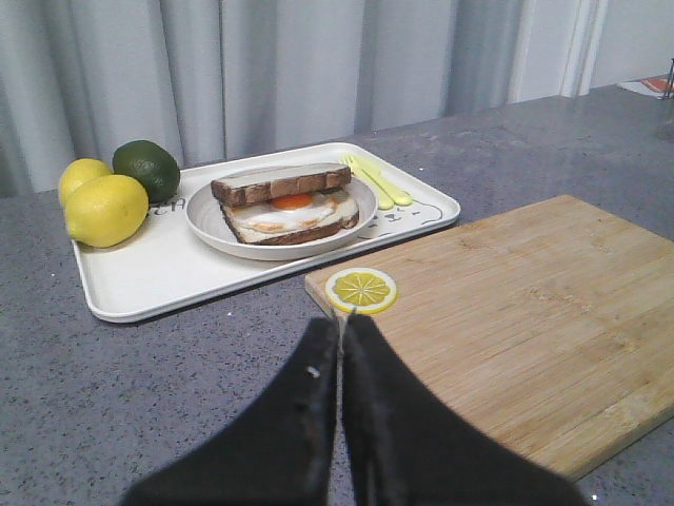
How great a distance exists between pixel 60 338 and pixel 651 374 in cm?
42.4

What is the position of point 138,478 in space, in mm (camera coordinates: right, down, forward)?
(-112, 139, 292)

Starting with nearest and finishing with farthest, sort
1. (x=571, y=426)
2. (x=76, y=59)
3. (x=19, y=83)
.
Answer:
(x=571, y=426) → (x=19, y=83) → (x=76, y=59)

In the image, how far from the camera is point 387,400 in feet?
0.263

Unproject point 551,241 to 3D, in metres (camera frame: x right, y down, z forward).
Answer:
(0.204, 0.012, 0.495)

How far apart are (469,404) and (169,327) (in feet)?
0.767

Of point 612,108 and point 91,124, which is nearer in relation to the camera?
point 91,124

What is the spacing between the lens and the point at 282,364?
374mm

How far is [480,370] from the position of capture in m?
0.348

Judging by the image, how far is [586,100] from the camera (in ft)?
3.167

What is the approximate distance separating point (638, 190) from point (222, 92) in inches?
21.36

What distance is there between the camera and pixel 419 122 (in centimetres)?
87.5

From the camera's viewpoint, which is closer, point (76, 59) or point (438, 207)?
point (438, 207)

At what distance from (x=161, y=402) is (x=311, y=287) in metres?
0.147

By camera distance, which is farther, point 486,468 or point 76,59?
point 76,59

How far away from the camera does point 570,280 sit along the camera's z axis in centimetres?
44.1

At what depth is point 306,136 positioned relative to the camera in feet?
2.697

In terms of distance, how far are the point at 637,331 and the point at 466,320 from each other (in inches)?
4.90

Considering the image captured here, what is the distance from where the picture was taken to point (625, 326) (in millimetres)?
389

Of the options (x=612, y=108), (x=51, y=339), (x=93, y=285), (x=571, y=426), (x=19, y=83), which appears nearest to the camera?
(x=571, y=426)

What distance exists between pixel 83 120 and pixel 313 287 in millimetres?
421

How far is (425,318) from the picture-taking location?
1.291 feet

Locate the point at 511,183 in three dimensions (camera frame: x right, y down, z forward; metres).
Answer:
(0.219, -0.058, 0.653)
